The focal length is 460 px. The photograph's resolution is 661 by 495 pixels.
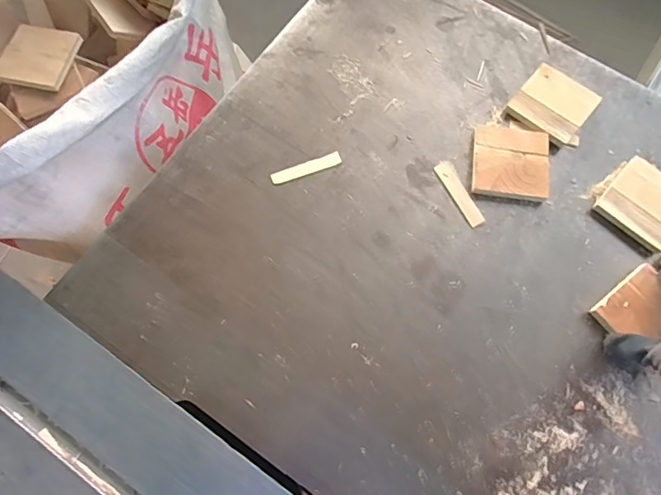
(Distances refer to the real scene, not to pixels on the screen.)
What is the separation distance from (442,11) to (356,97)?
0.624 ft

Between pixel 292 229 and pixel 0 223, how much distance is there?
1.032ft

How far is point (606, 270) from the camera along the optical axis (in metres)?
0.534

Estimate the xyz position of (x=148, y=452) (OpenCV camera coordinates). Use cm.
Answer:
(-19.5, 22.1, 49.0)

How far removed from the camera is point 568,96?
0.588 metres

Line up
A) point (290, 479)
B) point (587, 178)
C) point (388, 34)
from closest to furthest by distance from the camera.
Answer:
point (290, 479) < point (587, 178) < point (388, 34)

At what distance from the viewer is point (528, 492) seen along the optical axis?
18.17 inches

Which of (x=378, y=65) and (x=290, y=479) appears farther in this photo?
(x=378, y=65)

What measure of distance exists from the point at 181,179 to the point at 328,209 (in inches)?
7.19

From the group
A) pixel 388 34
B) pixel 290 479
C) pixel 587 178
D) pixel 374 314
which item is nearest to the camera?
pixel 290 479

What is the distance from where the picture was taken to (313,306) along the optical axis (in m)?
0.511

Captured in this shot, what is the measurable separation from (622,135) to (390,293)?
1.221 ft

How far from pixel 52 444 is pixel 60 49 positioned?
527 millimetres

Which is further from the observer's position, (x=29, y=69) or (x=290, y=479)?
(x=29, y=69)

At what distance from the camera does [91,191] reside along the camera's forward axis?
0.554 metres

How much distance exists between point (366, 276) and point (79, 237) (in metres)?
0.368

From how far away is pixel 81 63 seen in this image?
0.658 m

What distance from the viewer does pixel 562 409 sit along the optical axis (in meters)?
0.486

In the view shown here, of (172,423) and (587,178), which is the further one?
(587,178)

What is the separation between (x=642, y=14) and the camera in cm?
170.0

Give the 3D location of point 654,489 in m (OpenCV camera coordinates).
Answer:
(0.330, 0.247, 0.466)

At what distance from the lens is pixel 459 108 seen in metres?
0.599

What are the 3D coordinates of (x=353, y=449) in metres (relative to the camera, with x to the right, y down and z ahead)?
(0.024, 0.208, 0.469)
